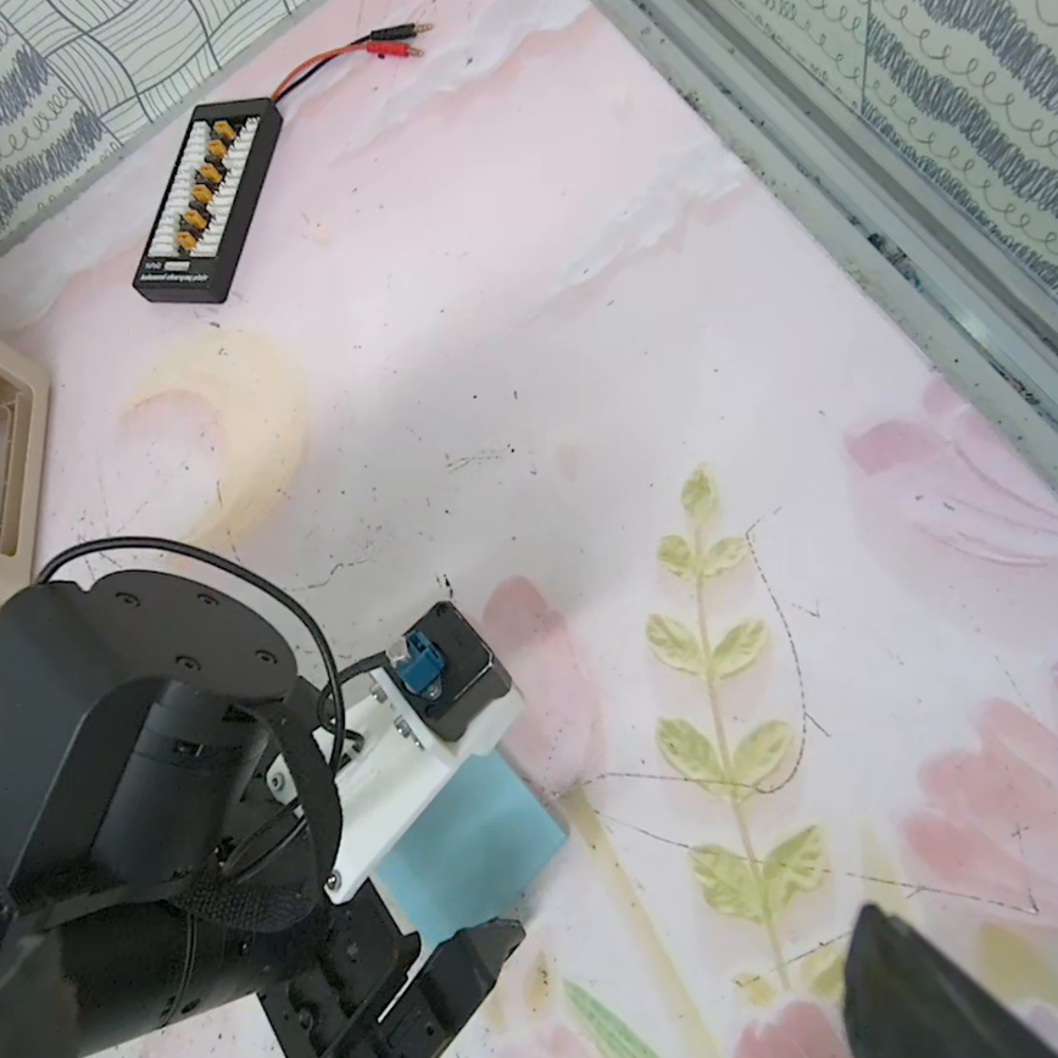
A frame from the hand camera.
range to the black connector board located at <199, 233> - 55.0 cm.
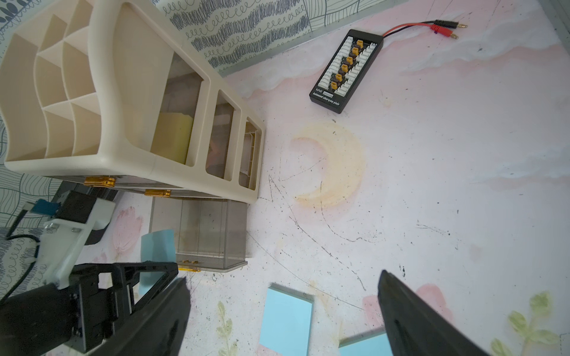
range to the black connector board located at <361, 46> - 36.2 cm.
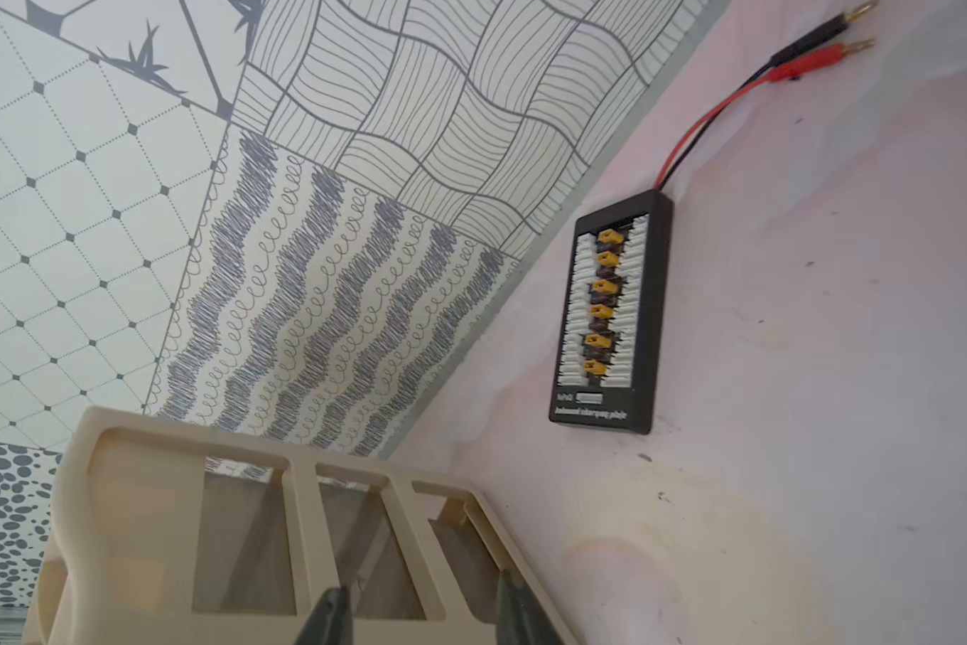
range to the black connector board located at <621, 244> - 31.7 cm.
